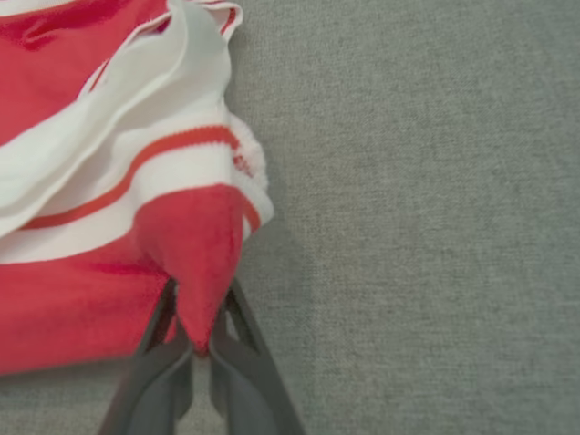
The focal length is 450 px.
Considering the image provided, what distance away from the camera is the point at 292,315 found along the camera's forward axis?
0.144m

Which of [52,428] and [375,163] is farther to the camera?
[375,163]

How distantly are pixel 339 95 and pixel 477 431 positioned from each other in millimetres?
127

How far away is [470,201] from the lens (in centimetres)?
16.4

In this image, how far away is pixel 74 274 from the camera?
132mm

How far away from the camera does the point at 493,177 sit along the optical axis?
0.168 meters

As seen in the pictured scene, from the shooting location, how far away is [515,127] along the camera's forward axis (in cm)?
17.8

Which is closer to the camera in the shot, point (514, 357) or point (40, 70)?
point (514, 357)

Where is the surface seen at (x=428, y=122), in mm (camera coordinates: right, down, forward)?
(49, -34, 182)

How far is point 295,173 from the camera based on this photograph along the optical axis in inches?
6.79

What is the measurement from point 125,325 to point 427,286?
0.302ft

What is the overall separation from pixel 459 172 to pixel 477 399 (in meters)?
0.075

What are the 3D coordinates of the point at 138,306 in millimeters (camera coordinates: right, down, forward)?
(-44, 26, 126)

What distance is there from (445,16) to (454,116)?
5.7 centimetres

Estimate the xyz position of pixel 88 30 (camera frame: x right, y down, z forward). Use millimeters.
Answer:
(-101, -97, 220)

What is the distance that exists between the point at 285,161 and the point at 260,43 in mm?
72

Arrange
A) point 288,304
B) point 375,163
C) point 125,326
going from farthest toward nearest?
1. point 375,163
2. point 288,304
3. point 125,326

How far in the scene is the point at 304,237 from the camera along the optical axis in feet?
0.520

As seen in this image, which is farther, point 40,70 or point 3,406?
point 40,70

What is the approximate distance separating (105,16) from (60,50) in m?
0.030

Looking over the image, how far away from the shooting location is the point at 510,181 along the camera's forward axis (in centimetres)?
16.7

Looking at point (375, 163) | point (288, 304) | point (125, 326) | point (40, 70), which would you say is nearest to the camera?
point (125, 326)

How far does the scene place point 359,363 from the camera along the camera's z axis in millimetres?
137
